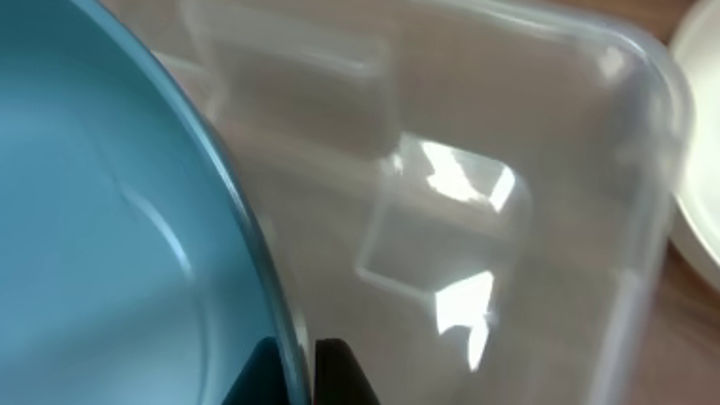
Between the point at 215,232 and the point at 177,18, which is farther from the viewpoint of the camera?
the point at 177,18

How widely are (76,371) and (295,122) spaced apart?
0.19 meters

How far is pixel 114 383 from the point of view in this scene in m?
0.14

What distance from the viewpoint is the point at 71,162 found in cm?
13.0

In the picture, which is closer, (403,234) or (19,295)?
(19,295)

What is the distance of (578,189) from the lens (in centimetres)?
29.7

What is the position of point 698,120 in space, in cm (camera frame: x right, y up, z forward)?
(16.4, 4.1, 31.5)

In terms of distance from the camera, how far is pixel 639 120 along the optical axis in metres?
0.20

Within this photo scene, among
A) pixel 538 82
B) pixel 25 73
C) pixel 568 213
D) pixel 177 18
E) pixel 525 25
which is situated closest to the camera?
pixel 25 73

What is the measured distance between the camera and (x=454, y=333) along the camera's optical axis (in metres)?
0.30

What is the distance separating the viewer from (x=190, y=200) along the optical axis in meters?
0.13

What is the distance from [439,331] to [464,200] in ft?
0.21

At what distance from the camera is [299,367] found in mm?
85

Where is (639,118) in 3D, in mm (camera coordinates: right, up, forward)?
(85, 26, 197)

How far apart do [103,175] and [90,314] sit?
0.106 feet

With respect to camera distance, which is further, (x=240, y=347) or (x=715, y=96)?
(x=715, y=96)

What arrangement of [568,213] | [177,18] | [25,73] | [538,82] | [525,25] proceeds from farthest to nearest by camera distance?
[568,213] > [177,18] > [538,82] > [525,25] > [25,73]

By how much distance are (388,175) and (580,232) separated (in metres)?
0.10

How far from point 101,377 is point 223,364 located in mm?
29

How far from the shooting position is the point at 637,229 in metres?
0.30

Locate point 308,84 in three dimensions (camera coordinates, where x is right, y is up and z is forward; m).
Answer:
(-0.022, 0.050, 0.260)

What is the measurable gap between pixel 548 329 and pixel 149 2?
0.23m

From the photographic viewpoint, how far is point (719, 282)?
0.29 meters
